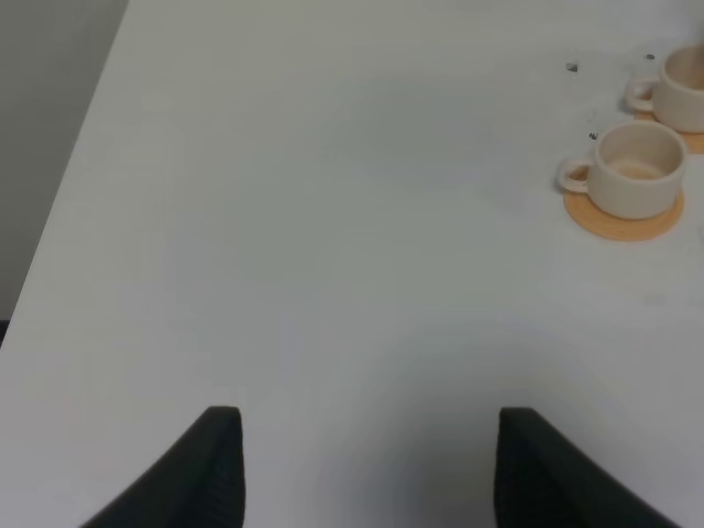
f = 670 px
| point (37, 52) distance from lens | 66 cm |
| distance from camera to point (579, 217) | 41 cm |
| direct distance point (586, 209)–point (152, 108) | 34 cm |
| point (590, 344) depth value | 36 cm |
| point (579, 217) distance from point (646, 299) | 7 cm |
